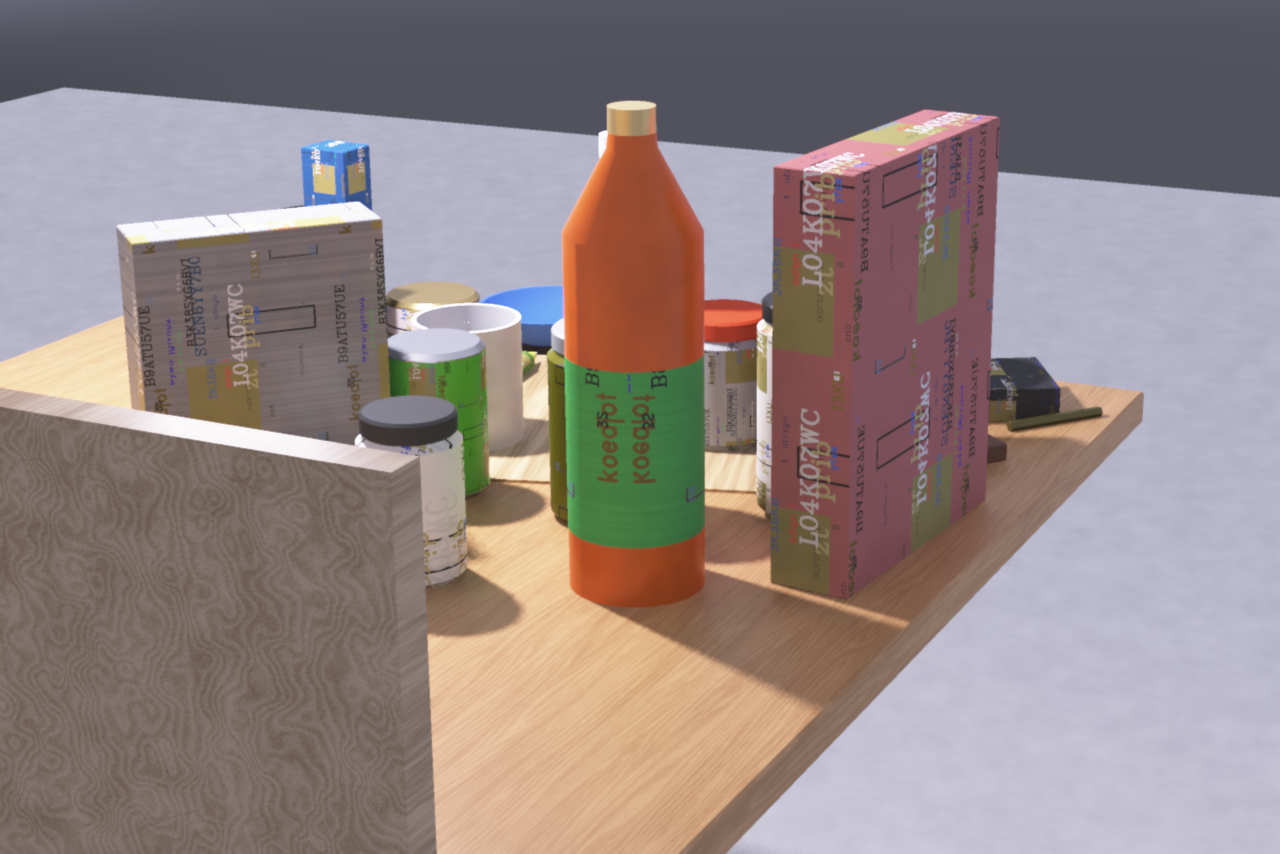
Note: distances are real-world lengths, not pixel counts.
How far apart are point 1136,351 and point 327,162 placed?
3129mm

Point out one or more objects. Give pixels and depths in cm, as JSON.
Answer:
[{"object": "box", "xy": [258, 318], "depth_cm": 156.3}]

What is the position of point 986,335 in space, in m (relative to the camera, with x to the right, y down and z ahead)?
(0.238, -0.063, 1.605)

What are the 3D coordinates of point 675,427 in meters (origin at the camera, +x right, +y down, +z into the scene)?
(0.022, 0.000, 1.444)

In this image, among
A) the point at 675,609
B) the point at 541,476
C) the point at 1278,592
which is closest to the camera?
the point at 675,609

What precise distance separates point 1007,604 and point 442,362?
206.8 centimetres

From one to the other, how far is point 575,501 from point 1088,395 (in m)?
0.576

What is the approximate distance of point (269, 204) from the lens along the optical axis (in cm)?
617.3

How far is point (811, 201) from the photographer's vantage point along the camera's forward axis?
141.6 cm

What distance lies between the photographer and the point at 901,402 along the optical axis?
1503 mm

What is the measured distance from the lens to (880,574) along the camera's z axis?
4.981 ft

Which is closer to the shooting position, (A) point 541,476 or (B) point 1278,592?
(A) point 541,476

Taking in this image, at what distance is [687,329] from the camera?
1.432 meters

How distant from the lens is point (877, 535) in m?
1.504

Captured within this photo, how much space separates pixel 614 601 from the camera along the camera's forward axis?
1.475m

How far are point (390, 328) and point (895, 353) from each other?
0.690m

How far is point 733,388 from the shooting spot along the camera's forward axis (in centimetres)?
173.2

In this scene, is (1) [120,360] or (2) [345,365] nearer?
(2) [345,365]
